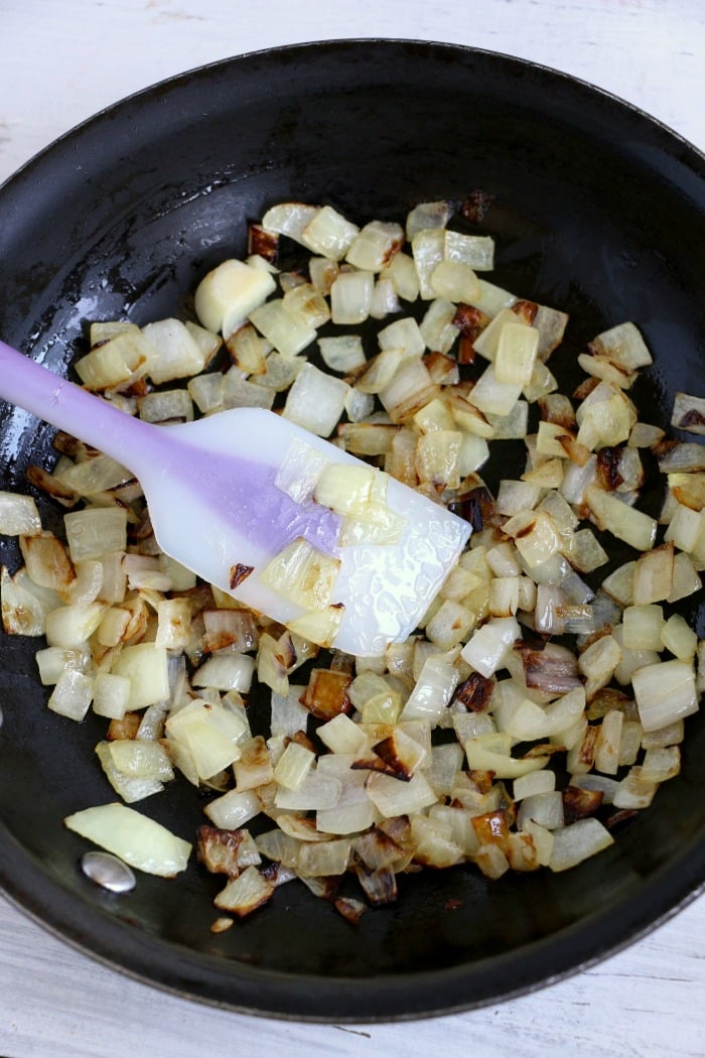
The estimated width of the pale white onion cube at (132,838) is 14 mm.
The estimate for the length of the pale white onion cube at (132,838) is 38 mm.
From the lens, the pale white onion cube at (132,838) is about 442 mm away.
